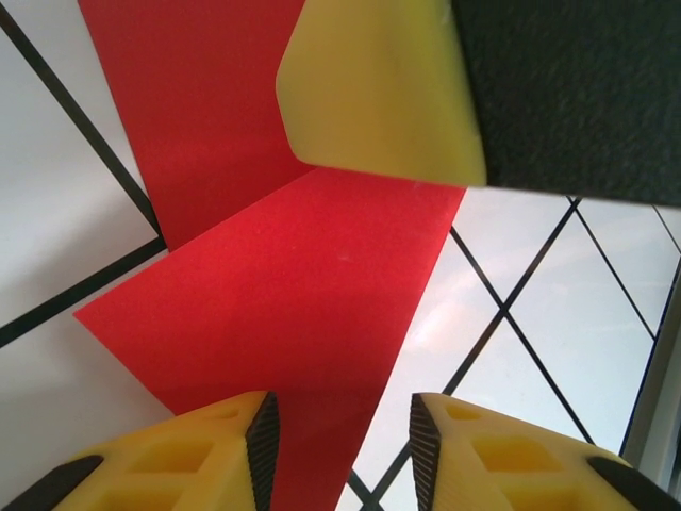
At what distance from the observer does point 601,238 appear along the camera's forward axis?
25.0cm

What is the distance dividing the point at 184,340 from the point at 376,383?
48 millimetres

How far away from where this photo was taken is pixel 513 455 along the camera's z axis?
0.072 m

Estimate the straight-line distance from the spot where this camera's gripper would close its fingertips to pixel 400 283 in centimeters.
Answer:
3.1

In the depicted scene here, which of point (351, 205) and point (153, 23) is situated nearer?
point (351, 205)

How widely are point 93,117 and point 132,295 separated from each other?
0.173ft

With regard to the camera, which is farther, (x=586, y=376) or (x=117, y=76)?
(x=586, y=376)

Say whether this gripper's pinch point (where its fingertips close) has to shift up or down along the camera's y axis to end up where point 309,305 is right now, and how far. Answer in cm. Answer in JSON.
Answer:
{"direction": "up", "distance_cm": 2.3}

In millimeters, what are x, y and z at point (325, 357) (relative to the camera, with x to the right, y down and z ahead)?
(-3, 24, 103)

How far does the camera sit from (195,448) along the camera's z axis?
7.2cm

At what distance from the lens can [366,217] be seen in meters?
0.094

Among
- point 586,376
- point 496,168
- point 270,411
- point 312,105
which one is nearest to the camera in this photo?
point 496,168

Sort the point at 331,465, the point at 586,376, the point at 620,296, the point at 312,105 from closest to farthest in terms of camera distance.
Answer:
the point at 312,105 → the point at 331,465 → the point at 586,376 → the point at 620,296

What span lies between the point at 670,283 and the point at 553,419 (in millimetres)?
178

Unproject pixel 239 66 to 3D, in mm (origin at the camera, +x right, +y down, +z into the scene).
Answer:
(-30, -58, 127)

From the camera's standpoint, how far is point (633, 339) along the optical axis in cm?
24.0

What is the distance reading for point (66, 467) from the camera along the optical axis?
0.205 ft

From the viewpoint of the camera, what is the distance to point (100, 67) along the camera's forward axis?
4.68 inches

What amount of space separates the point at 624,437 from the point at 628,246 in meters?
0.120

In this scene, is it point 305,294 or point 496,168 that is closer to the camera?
point 496,168

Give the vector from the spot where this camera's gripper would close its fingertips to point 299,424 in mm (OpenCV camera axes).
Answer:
(-11, 8, 14)

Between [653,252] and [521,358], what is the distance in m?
0.176

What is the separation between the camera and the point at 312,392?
0.106 meters

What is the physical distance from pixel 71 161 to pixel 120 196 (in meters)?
0.014

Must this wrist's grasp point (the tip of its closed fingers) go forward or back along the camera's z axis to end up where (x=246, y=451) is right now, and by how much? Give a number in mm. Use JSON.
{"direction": "back", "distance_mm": 23}

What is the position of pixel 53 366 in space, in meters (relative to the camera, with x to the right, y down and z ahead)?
(-0.066, 0.025, 0.096)

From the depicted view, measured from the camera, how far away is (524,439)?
0.231 ft
